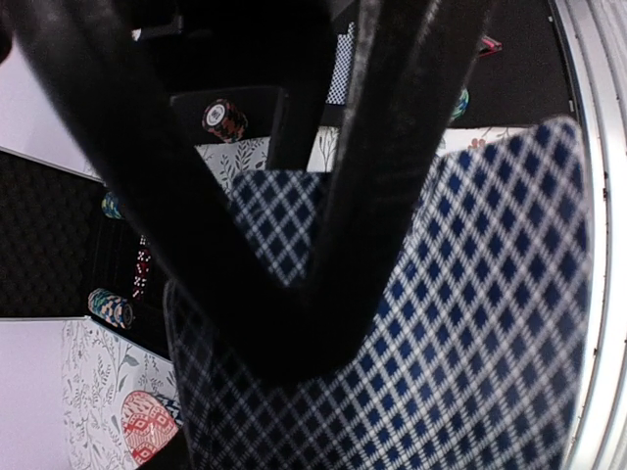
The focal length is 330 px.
Query: Of the spot at (x=94, y=209) and the spot at (x=65, y=348), which is a longer way from the camera?
A) the spot at (x=94, y=209) B) the spot at (x=65, y=348)
Result: B
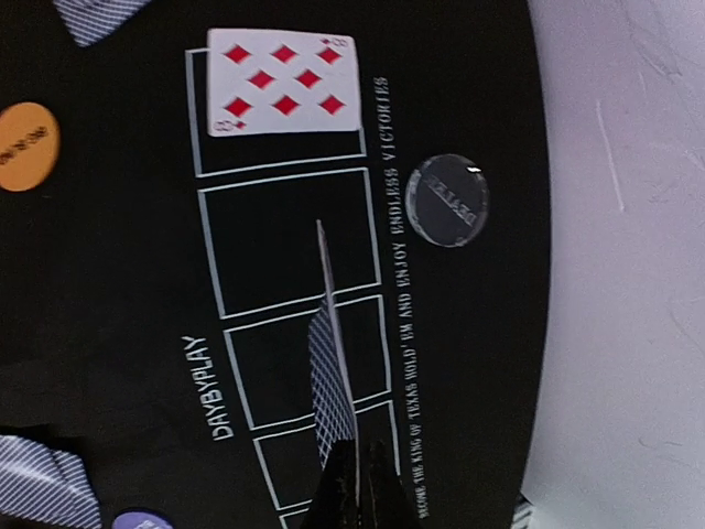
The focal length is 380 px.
Query: Of the spot at (x=263, y=95) and the spot at (x=499, y=150), which is a longer way from the camera?
A) the spot at (x=499, y=150) B) the spot at (x=263, y=95)
Result: A
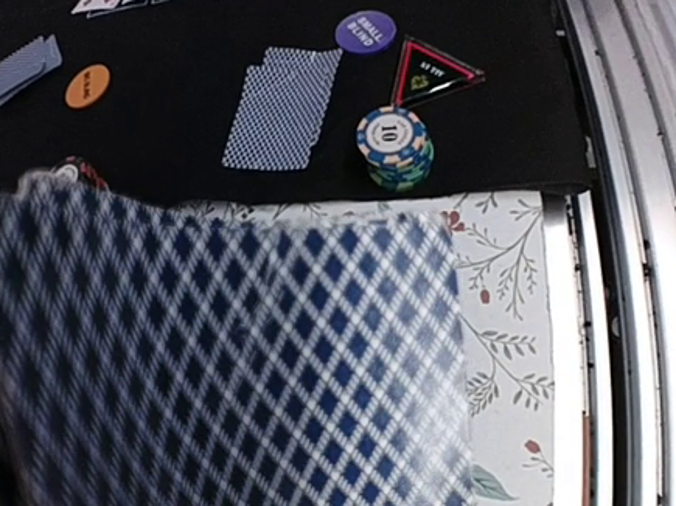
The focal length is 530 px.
Query: Of the spot at (x=616, y=446) and the spot at (x=94, y=242), which is a longer way from the camera?
A) the spot at (x=94, y=242) B) the spot at (x=616, y=446)
Result: B
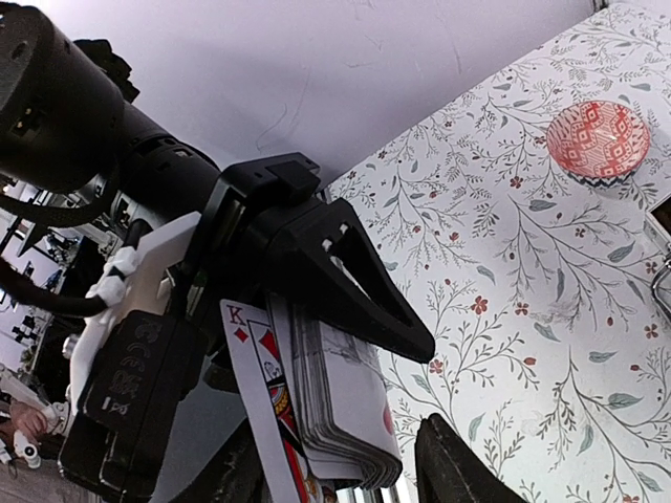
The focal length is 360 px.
Query: Of the spot at (x=303, y=30) and the spot at (x=210, y=181), which is a longer way from the camera?
A) the spot at (x=210, y=181) B) the spot at (x=303, y=30)
Result: B
